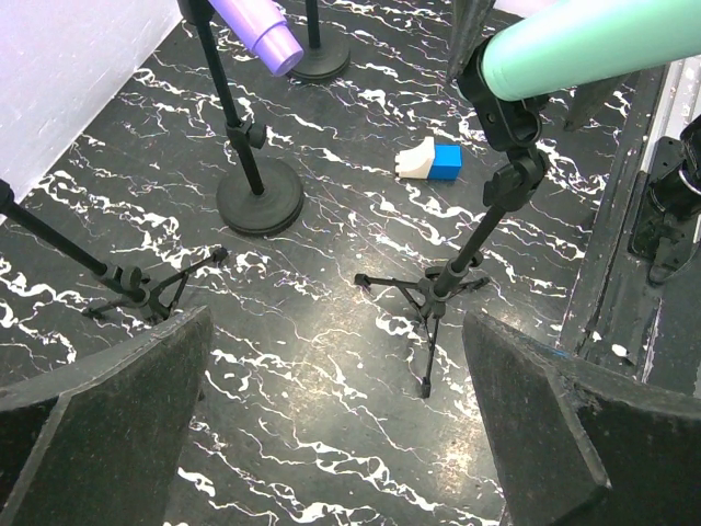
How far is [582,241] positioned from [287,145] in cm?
41.5

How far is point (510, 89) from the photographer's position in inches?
7.66

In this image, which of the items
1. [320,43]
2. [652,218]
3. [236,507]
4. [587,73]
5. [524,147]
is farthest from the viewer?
[320,43]

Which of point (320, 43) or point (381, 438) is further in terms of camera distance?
point (320, 43)

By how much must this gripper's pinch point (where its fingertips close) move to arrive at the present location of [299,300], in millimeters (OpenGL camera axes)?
(-50, -23, -373)

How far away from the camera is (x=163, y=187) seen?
583mm

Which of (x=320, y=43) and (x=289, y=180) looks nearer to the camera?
(x=289, y=180)

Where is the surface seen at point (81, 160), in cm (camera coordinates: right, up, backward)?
(-36.9, 15.0, -60.1)

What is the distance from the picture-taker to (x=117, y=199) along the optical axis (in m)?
0.58

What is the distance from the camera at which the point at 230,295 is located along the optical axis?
0.53 meters

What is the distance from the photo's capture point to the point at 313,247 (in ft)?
1.80

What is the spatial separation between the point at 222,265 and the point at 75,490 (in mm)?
479

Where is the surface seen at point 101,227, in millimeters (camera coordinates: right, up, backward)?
(-318, 52, -561)

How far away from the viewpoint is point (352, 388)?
48.4cm

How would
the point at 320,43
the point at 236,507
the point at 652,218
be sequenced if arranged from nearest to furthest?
the point at 236,507, the point at 652,218, the point at 320,43

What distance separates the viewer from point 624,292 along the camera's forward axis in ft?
1.72

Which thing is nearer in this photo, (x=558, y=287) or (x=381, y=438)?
(x=381, y=438)

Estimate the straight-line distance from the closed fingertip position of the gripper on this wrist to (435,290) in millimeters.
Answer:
281

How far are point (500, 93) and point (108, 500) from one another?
0.690 ft

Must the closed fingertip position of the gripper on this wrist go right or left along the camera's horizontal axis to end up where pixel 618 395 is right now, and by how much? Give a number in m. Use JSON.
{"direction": "right", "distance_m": 0.050}

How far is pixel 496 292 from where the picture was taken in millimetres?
525

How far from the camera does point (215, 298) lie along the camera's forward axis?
524mm

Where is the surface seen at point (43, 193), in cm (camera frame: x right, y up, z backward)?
(-41.0, 10.0, -58.2)

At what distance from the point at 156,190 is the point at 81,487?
0.56 meters

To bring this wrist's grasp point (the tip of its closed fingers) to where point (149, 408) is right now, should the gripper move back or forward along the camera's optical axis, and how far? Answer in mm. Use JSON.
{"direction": "back", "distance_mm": 47}

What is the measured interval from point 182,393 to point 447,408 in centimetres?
40.7

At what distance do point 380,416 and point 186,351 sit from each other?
38.3 cm
